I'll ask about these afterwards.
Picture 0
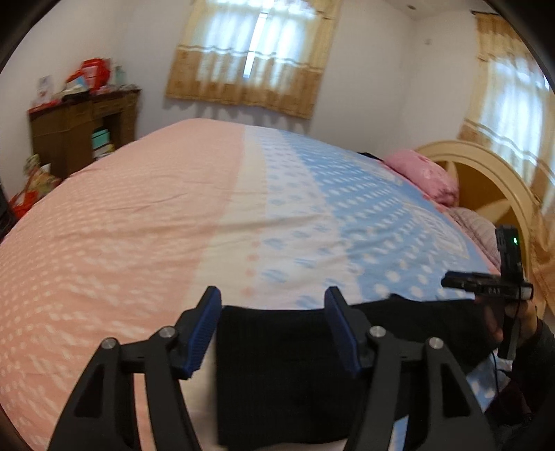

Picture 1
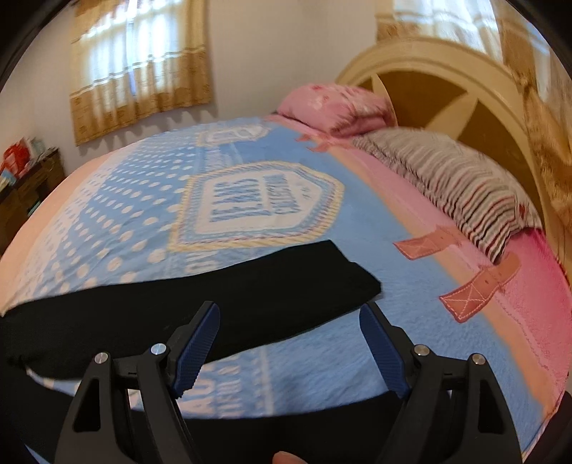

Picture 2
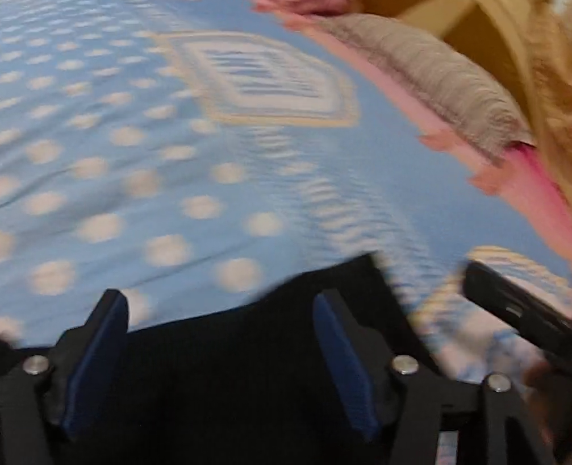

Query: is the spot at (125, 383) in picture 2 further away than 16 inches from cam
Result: no
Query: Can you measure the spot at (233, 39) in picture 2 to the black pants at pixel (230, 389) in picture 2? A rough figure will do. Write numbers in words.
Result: twenty-four inches
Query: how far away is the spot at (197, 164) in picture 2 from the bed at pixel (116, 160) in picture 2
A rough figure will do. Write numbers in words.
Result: three inches
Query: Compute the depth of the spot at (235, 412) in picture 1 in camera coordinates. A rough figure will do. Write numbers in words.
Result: six inches
